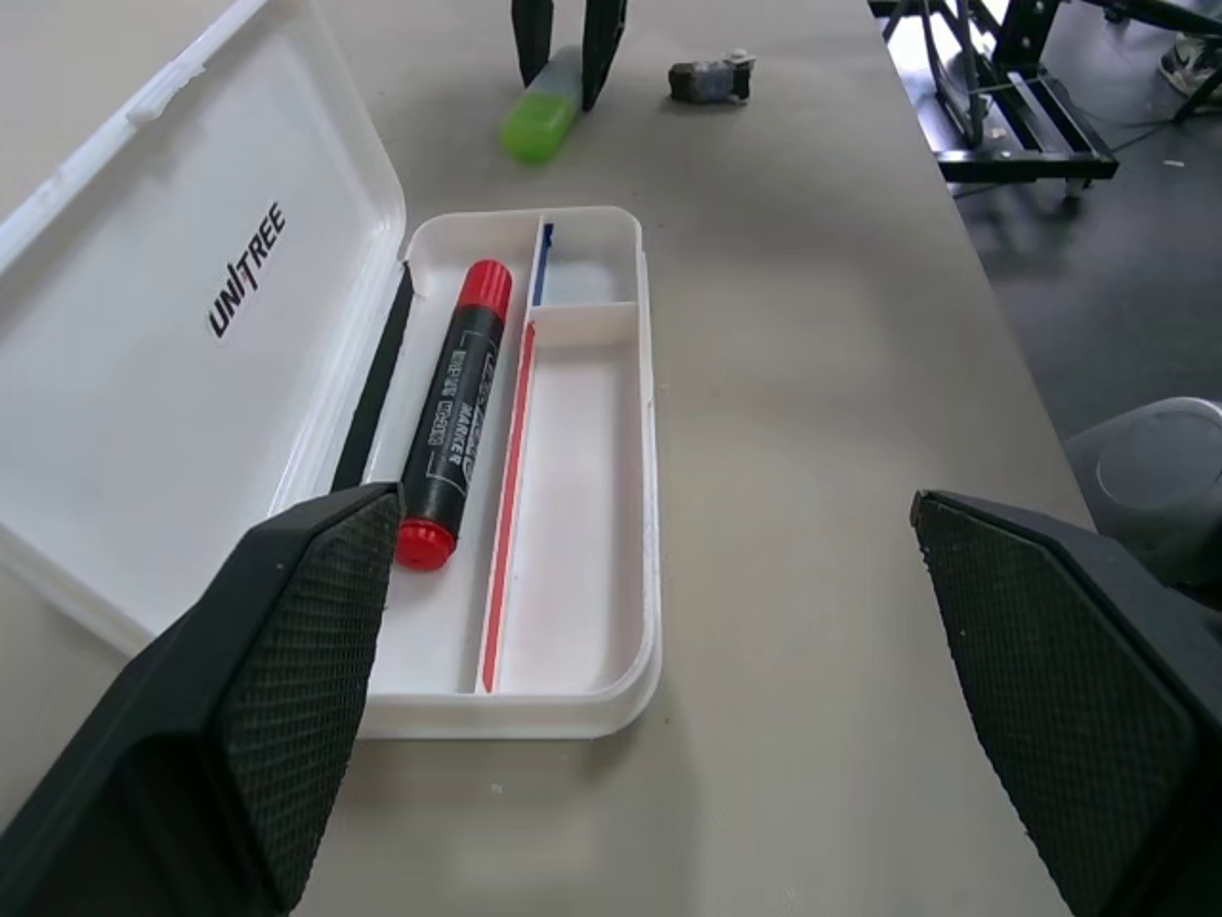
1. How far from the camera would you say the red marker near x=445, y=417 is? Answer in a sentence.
Measured from the camera, the red marker near x=445, y=417 is 18.4 cm away.
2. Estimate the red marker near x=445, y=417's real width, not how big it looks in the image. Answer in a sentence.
Edge to edge, the red marker near x=445, y=417 spans 1.5 cm.
